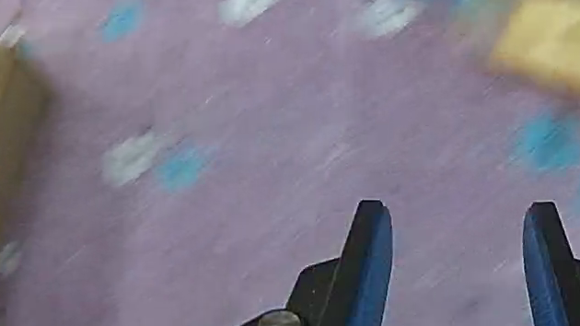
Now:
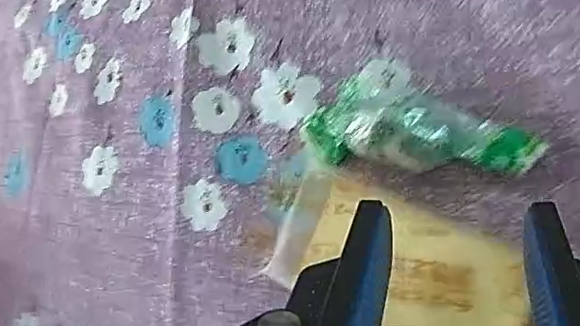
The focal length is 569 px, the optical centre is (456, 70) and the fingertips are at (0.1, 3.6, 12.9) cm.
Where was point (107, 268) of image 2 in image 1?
[260, 77]
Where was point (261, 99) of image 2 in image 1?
out of view
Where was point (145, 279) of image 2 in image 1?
[315, 79]
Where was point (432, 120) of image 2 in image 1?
out of view
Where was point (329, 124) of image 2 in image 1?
out of view
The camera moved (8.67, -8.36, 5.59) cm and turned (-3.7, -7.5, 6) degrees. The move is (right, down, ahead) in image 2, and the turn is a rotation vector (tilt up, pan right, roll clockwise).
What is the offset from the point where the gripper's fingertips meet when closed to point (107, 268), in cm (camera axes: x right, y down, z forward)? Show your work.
In image 1: (260, 77)
Lens distortion: too large to triangulate
Estimated depth ≈ 18.2 cm
Right of the camera ≈ -13.7 cm
Down from the camera ≈ 7.7 cm
From the fingertips = (right, down, depth) - fingertips = (-13.7, 7.7, 18.2) - (0.1, 3.6, 12.9) = (-13.8, 4.1, 5.3) cm
If I closed now, would that point be between the fingertips? no
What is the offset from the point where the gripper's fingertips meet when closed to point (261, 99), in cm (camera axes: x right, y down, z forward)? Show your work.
In image 1: out of view, so can't triangulate
Estimated depth ≈ 18.6 cm
Right of the camera ≈ -6.7 cm
Down from the camera ≈ 1.0 cm
From the fingertips = (right, down, depth) - fingertips = (-6.7, 1.0, 18.6) - (0.1, 3.6, 12.9) = (-6.8, -2.6, 5.7) cm
If I closed now, would that point be between the fingertips? no
